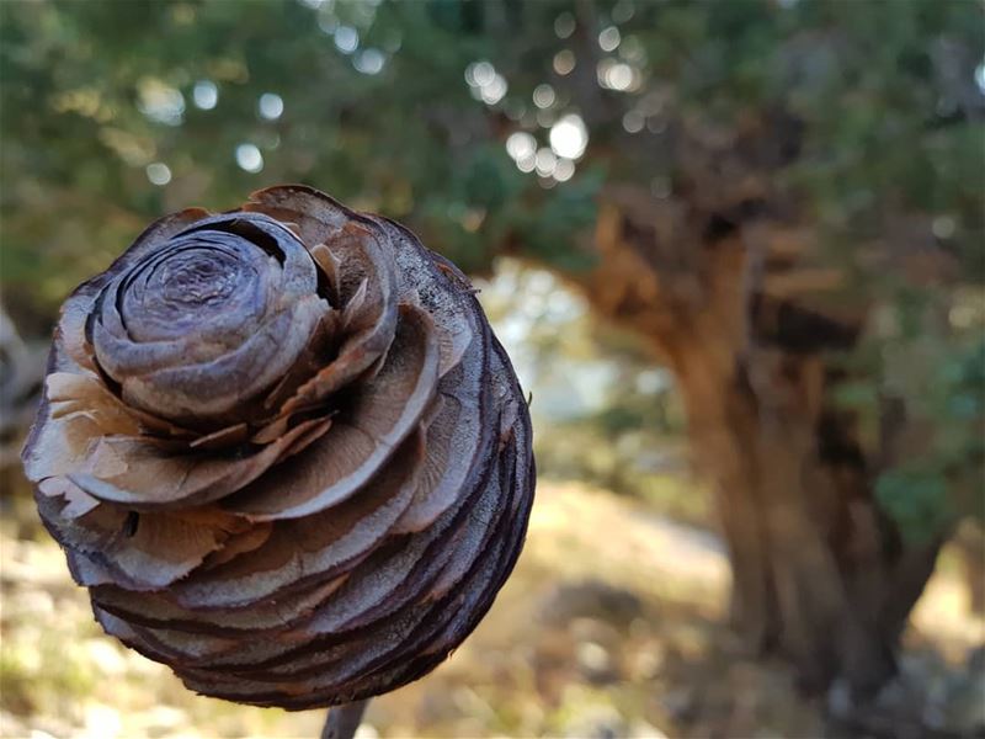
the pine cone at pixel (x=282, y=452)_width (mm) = 55
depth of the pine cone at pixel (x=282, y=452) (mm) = 154
